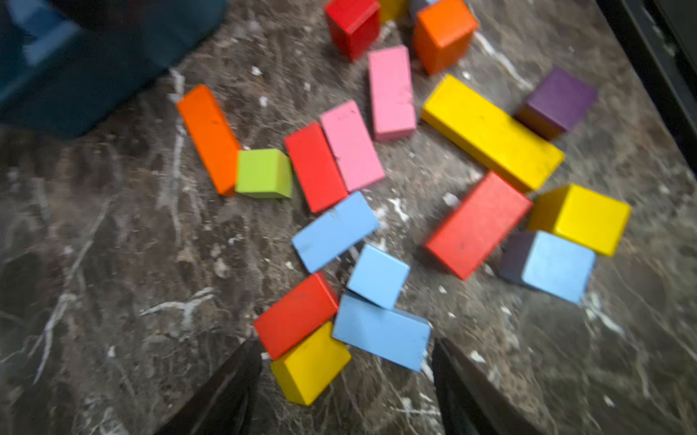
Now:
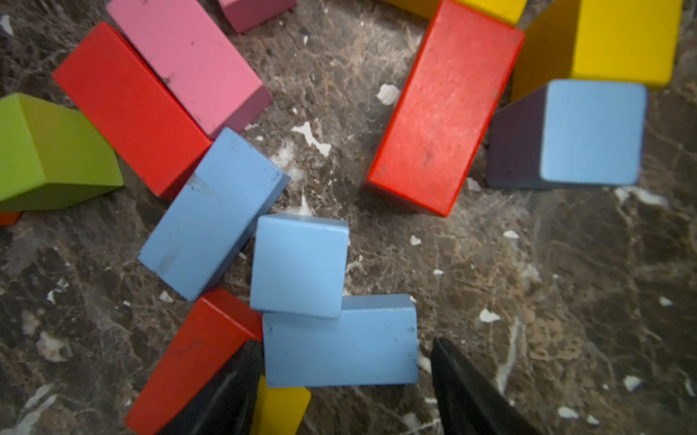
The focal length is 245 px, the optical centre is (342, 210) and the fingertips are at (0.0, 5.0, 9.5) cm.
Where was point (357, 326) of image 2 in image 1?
[393, 322]
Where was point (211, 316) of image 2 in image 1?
[316, 285]
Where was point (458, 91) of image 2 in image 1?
[487, 219]
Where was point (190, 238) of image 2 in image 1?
[320, 239]
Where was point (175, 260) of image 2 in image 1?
[309, 248]
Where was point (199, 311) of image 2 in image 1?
[311, 280]
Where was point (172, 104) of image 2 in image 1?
[335, 170]
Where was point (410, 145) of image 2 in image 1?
[454, 235]
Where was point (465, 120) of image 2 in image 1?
[487, 235]
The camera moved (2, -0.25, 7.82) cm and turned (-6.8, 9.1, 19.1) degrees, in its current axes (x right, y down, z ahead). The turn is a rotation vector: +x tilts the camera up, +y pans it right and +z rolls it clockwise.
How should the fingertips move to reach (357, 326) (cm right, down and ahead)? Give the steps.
Match in image 1: (393, 322)
Lens distortion: small
Corrected for the turn = (393, 322) rotated by (6.8, -9.1, -19.1) degrees = (379, 272)
Disparity in y = 272 - 326 = -54 px
Pixels from centre = 272 - 210 = 62 px
Depth = (focal length * move down - pixels from centre * move ahead) / disparity = (245 * (-0.25) - 62 * 7.82) / (-54) = (-61.25 - 484.84) / (-54) = -546.09 / (-54) = 10.1 cm
Right of the camera: about 0.6 cm
Down from the camera: about 4.5 cm
Offset = (right, down, depth) - fingertips = (0.6, 4.5, 10.1) - (0.0, 5.0, 9.5) = (0.6, -0.5, 0.6) cm
If I closed now, would that point be between the fingertips? maybe
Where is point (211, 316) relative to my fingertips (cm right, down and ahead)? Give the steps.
Match in image 1: (316, 285)
Lens distortion: small
Corrected for the turn = (316, 285) rotated by (6.8, -9.1, -19.1) degrees = (299, 267)
Disparity in x = 299 - 211 = 88 px
Pixels from centre = 299 - 342 = -43 px
Depth = (focal length * move right - pixels from centre * move ahead) / disparity = (245 * 2 - (-43) * 7.82) / 88 = (490 - (-336.26)) / 88 = 826.26 / 88 = 9.4 cm
Right of the camera: about -5.0 cm
Down from the camera: about 3.8 cm
Offset = (right, down, depth) - fingertips = (-5.0, 3.8, 9.4) - (0.0, 5.0, 9.5) = (-5.0, -1.2, -0.1) cm
If I closed now, would that point be between the fingertips? no
